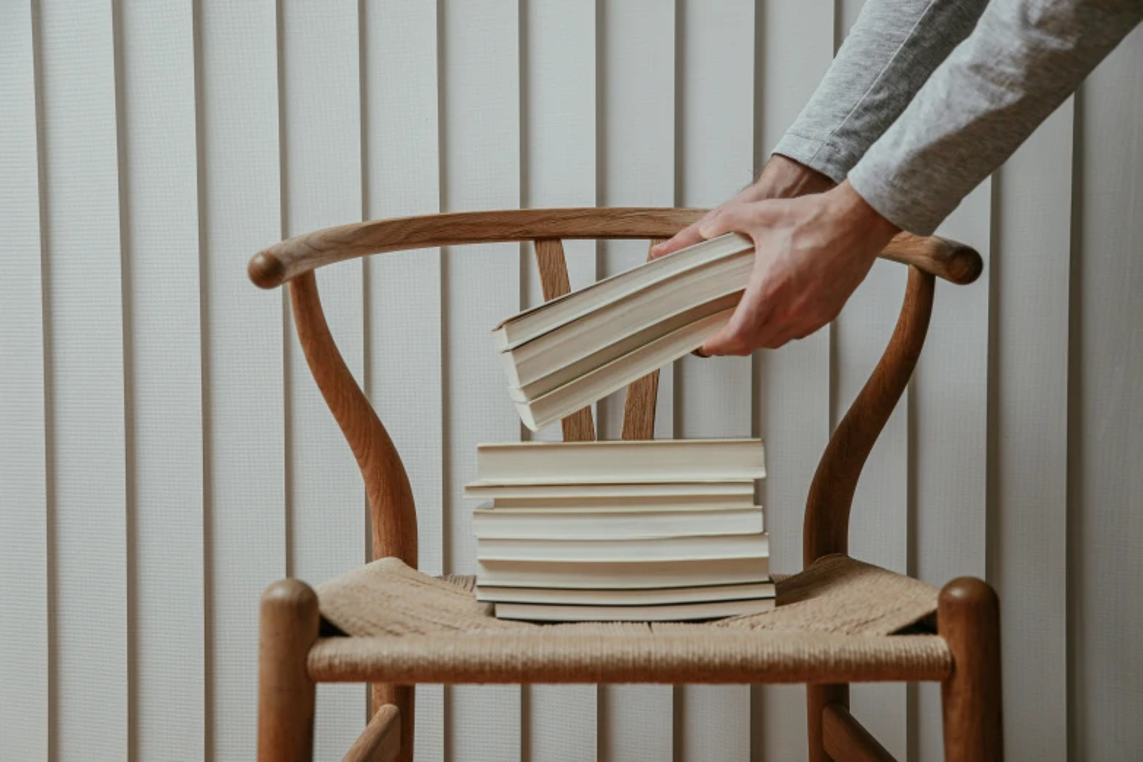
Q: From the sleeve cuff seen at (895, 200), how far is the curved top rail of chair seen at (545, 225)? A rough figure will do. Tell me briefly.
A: They're about 39 centimetres apart.
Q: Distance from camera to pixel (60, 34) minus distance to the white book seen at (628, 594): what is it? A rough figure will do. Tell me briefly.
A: Close to 41 centimetres.
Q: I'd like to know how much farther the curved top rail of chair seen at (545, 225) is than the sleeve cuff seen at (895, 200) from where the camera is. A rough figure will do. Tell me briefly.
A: By about 30 centimetres.
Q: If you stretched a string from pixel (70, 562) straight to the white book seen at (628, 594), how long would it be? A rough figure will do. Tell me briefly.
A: About 72 centimetres apart.
